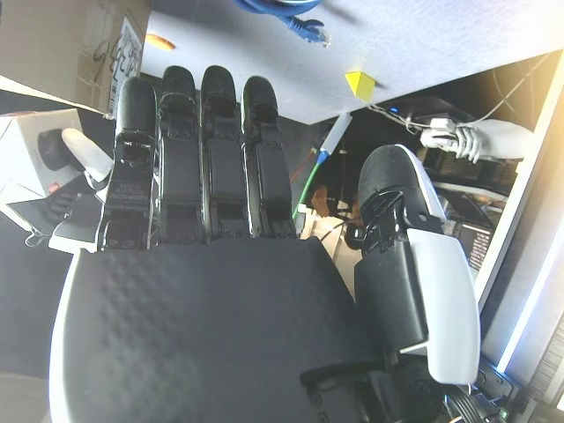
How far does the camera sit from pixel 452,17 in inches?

7.7

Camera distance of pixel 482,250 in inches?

54.6

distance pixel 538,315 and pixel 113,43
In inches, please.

21.3

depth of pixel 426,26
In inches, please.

8.5

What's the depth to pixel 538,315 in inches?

12.8

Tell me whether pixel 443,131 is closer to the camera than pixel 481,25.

No.

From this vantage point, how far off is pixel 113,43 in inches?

9.4

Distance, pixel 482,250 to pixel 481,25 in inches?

58.9

